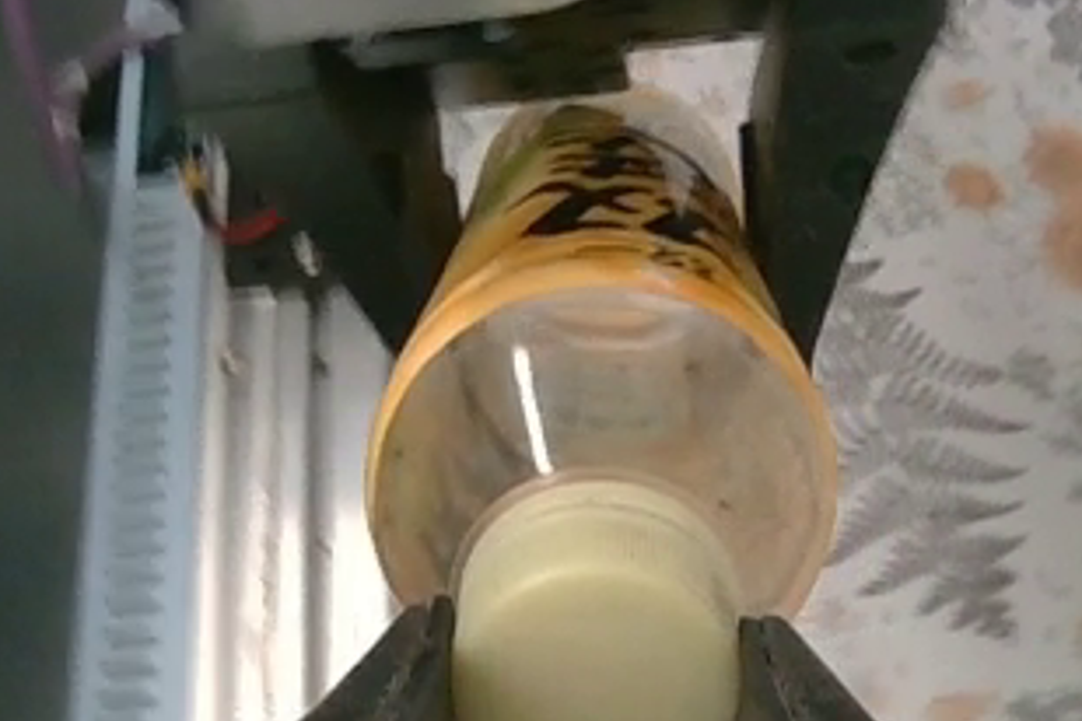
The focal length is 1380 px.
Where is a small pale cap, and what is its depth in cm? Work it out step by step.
Location: (597, 638)
Endpoints: (453, 645), (737, 645)
Apparent size = 737 - 453 = 284 px
Real size ≈ 2.8 cm
Distance from the camera = focal length · real size / apparent size = 1380 · 2.8 / 284 = 13.6 cm
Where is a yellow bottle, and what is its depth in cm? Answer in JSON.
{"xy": [597, 313], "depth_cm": 16.8}
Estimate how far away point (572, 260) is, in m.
0.172
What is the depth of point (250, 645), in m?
0.481
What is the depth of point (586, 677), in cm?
13.7
